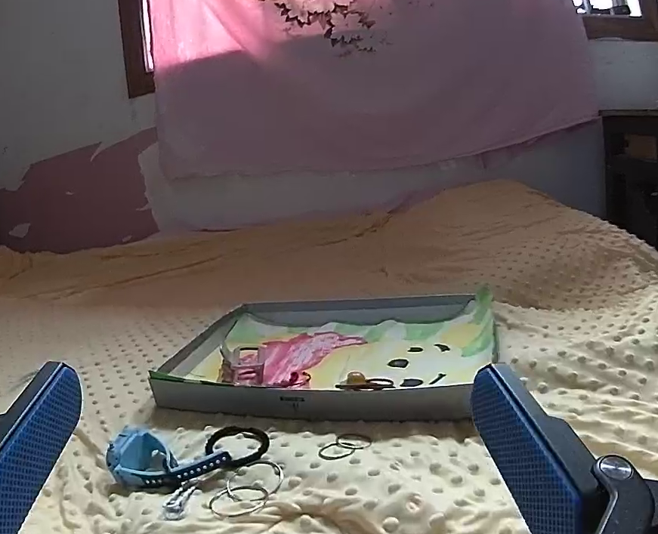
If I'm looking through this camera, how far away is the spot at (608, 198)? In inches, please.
46.9 inches
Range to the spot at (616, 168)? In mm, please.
1139 millimeters
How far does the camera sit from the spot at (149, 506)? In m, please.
0.305 meters
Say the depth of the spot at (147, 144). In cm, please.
138.3 centimeters
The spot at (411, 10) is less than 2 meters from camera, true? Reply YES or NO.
YES
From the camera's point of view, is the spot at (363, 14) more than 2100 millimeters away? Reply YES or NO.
NO
